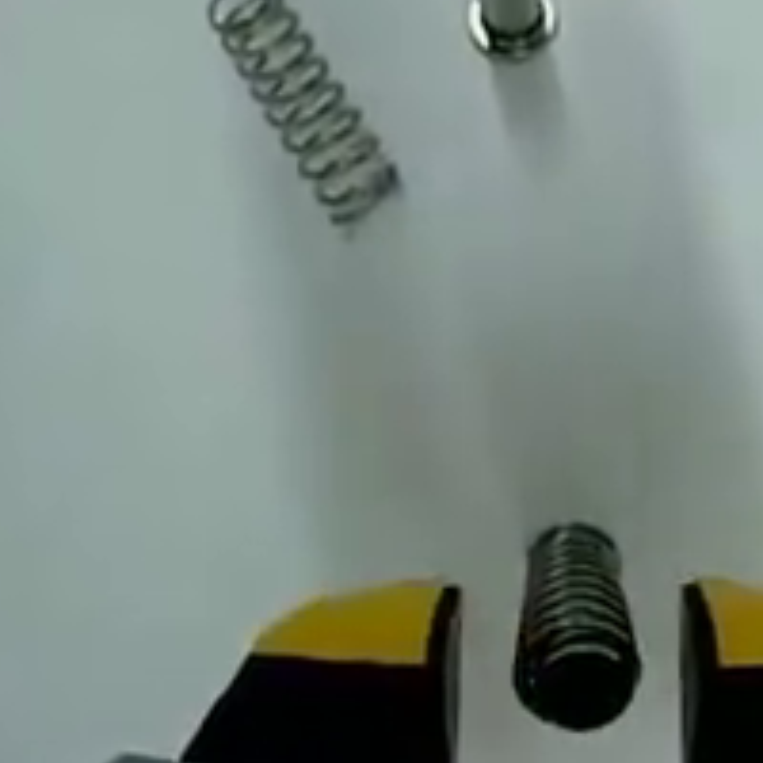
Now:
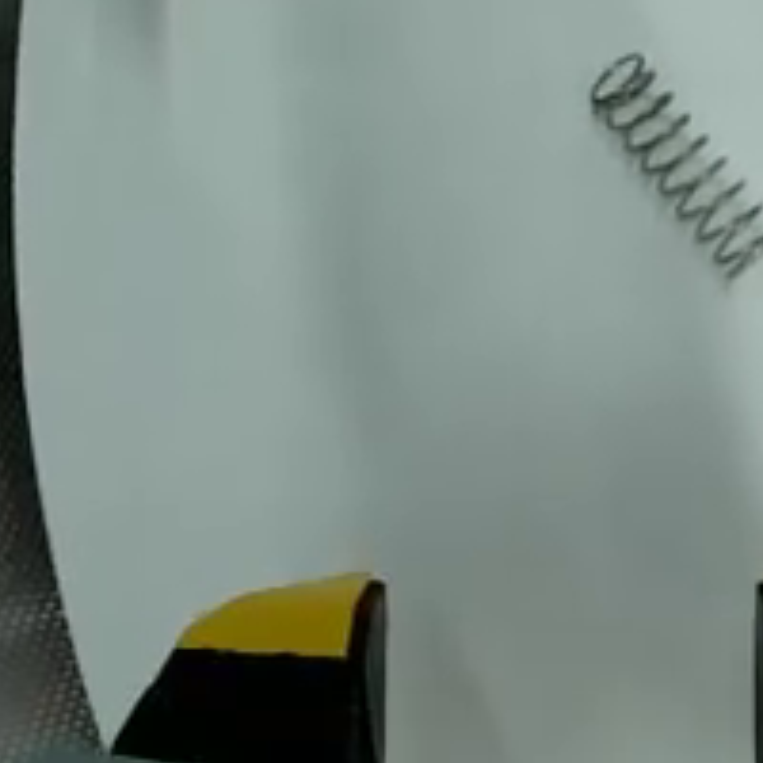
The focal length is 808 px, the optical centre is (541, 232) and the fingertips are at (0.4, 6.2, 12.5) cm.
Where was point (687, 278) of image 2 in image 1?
[305, 224]
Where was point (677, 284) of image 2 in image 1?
[290, 227]
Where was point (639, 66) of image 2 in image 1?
out of view
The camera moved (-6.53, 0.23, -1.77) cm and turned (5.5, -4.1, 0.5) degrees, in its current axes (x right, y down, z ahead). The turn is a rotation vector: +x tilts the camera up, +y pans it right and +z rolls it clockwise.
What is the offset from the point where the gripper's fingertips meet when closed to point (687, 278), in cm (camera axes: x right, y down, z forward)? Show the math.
Match in image 1: (305, 224)
Lens distortion: small
With the camera's turn undone = (305, 224) rotated by (-5.5, 4.1, -0.5) degrees = (366, 303)
Shift in x = 366 - 687 = -321 px
Pixels from centre = 366 - 541 = -175 px
Depth = (focal length · move right - pixels from centre · move ahead) / shift = (808 · (-6.53) - (-175) · (-1.77)) / (-321) = (-5276.24 - 309.75) / (-321) = -5585.99 / (-321) = 17.4 cm
Right of the camera = (x - centre x) · depth / focal length = (687 - 541) · 17.4 / 808 = 3.1 cm
Down from the camera = (y - centre y) · depth / focal length = (278 - 232) · 17.4 / 808 = 1.0 cm
Offset = (right, down, depth) - fingertips = (3.1, 1.0, 17.4) - (0.4, 6.2, 12.5) = (2.7, -5.2, 4.9) cm
Between the fingers? no
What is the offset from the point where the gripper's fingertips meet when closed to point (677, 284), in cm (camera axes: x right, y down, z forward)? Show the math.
Match in image 1: (290, 227)
Lens distortion: small
With the camera's turn undone = (290, 227) rotated by (-5.5, 4.1, -0.5) degrees = (352, 306)
Shift in x = 352 - 677 = -325 px
Pixels from centre = 352 - 541 = -189 px
Depth = (focal length · move right - pixels from centre · move ahead) / shift = (808 · (-6.53) - (-189) · (-1.77)) / (-325) = (-5276.24 - 334.53) / (-325) = -5610.77 / (-325) = 17.3 cm
Right of the camera = (x - centre x) · depth / focal length = (677 - 541) · 17.3 / 808 = 2.9 cm
Down from the camera = (y - centre y) · depth / focal length = (284 - 232) · 17.3 / 808 = 1.1 cm
Offset = (right, down, depth) - fingertips = (2.9, 1.1, 17.3) - (0.4, 6.2, 12.5) = (2.5, -5.1, 4.8) cm
Between the fingers? no
